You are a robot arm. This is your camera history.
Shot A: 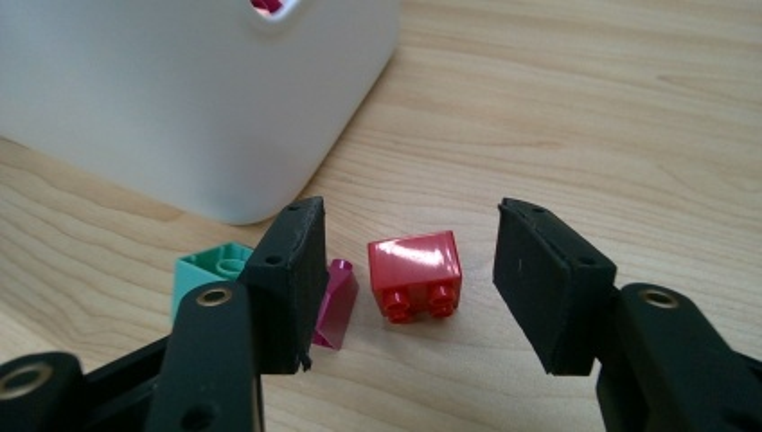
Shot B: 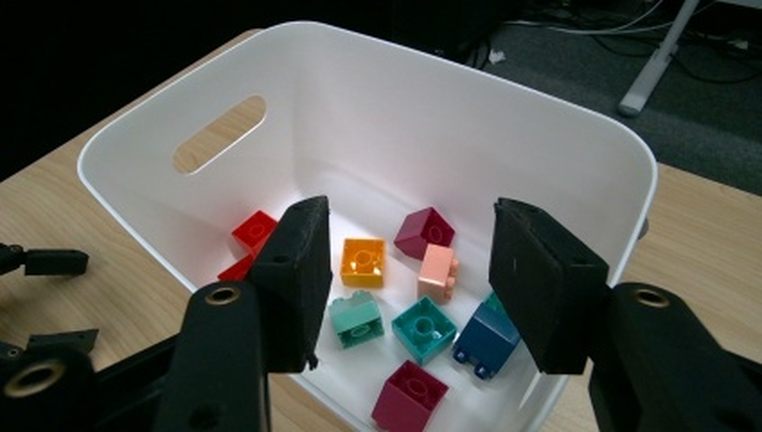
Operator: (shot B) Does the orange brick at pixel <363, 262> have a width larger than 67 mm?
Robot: No
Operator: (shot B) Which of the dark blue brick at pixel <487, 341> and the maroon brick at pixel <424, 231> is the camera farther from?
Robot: The maroon brick is further away.
